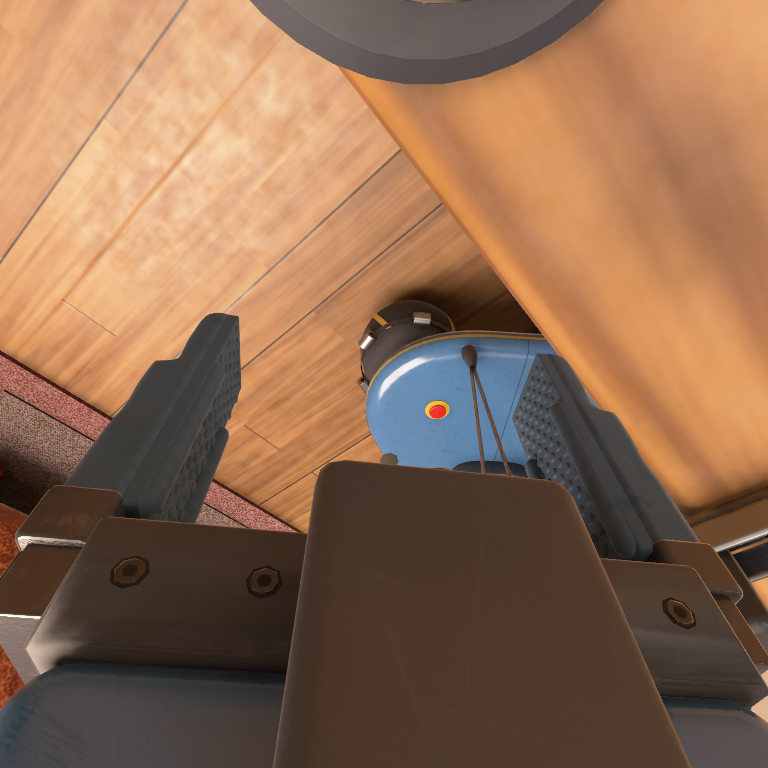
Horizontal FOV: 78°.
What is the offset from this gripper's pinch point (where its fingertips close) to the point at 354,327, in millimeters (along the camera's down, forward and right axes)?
(-130, 971, -71)

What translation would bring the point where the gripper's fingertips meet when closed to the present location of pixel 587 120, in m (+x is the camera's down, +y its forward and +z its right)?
(-0.089, 0.011, 0.072)

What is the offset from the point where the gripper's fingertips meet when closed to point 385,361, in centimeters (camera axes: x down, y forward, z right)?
(-3.8, 74.7, 0.2)

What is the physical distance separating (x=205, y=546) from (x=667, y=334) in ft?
0.76

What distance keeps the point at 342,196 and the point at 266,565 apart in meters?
0.96

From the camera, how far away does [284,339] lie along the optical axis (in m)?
1.15

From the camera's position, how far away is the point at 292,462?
1.42m

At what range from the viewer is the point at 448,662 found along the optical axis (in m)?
0.04

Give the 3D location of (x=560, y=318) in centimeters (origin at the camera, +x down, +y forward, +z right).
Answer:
(-3.1, 22.3, 8.3)

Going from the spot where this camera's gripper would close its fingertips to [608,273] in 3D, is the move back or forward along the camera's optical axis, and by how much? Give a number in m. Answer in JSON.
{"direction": "forward", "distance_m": 0.048}

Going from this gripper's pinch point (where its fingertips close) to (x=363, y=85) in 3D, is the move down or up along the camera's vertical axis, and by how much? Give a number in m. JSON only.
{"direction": "up", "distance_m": 0.103}

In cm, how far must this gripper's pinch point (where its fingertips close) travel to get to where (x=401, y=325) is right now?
78.8

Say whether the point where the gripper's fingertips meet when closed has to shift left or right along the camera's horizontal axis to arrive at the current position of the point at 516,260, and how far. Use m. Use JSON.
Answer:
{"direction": "right", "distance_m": 0.057}

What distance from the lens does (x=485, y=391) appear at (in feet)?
2.98

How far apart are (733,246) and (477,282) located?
881 mm

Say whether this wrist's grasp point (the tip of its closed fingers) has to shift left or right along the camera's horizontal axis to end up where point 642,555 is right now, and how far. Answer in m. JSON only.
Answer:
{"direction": "right", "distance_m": 0.051}

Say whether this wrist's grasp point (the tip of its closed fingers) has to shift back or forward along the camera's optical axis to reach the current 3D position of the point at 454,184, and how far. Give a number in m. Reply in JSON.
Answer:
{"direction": "forward", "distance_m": 0.029}

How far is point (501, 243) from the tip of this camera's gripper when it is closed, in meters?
0.09

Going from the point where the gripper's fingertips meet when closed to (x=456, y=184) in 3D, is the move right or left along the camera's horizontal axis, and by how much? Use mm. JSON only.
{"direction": "right", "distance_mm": 28}

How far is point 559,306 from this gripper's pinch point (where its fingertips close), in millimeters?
105
